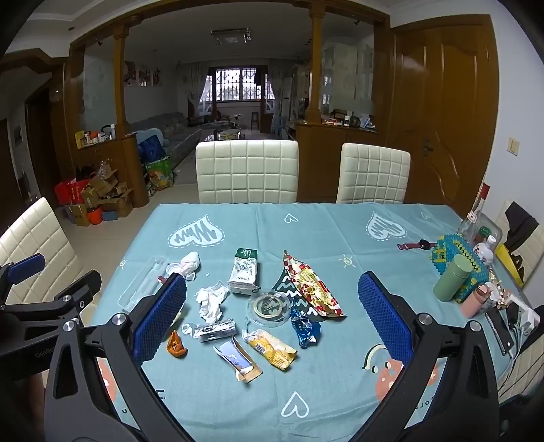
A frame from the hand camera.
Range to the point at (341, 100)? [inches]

81.2 inches.

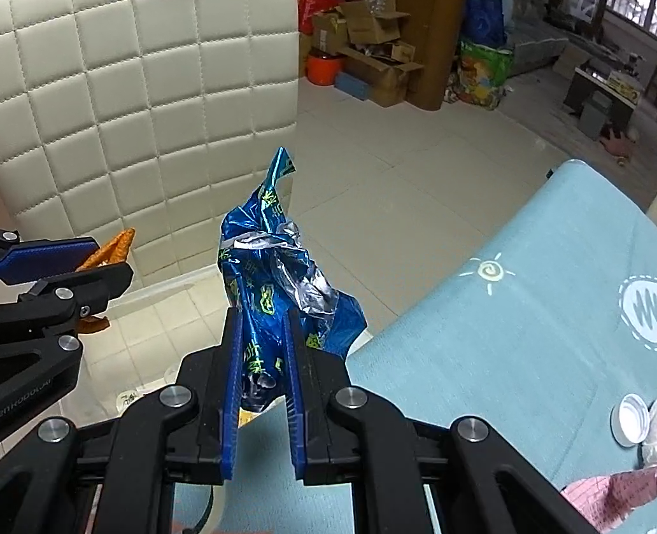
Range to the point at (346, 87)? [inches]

82.1 inches.

